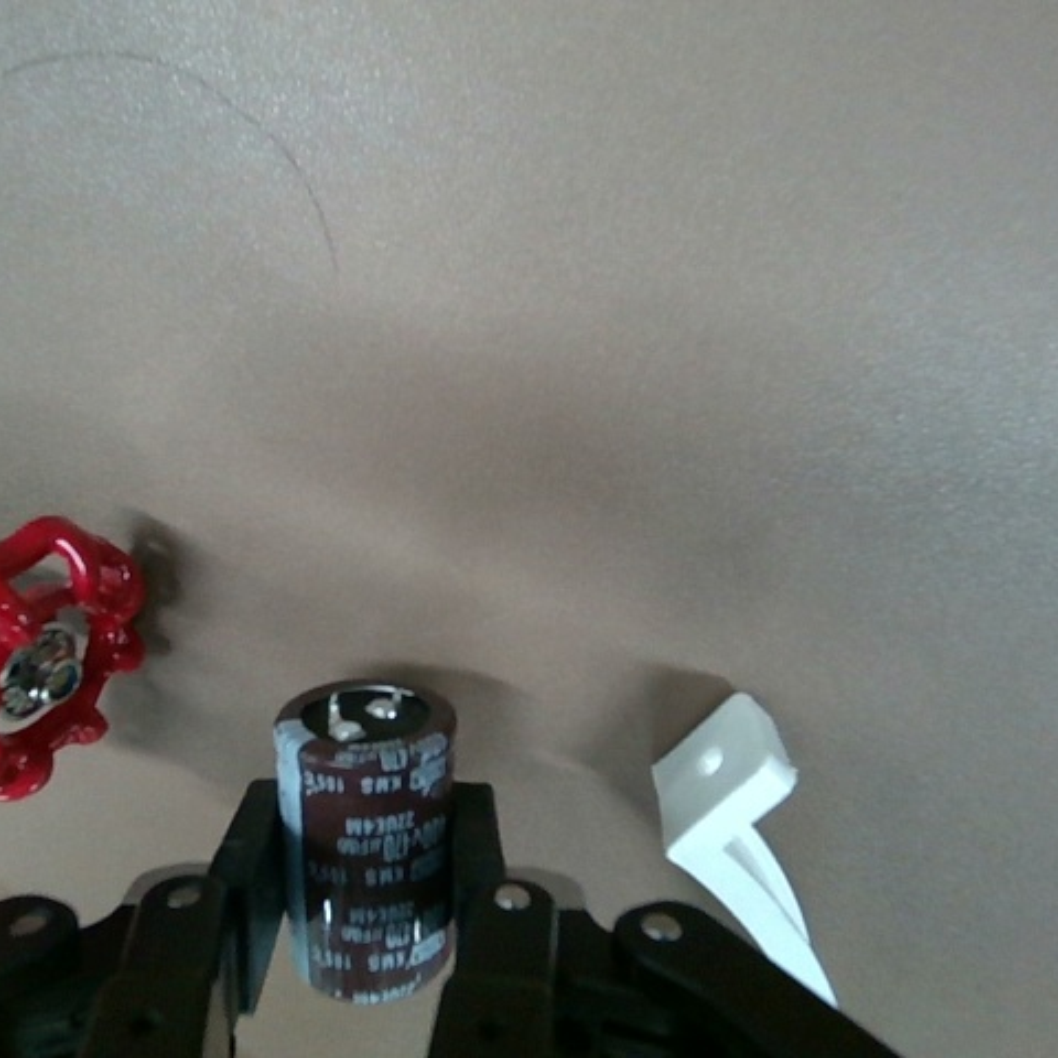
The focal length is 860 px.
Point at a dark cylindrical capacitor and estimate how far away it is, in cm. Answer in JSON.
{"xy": [364, 871], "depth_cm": 13.4}
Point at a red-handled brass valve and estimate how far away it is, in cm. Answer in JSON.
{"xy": [7, 653], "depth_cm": 13.2}
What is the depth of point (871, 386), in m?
0.144
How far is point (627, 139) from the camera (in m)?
0.137
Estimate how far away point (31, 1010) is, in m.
0.104
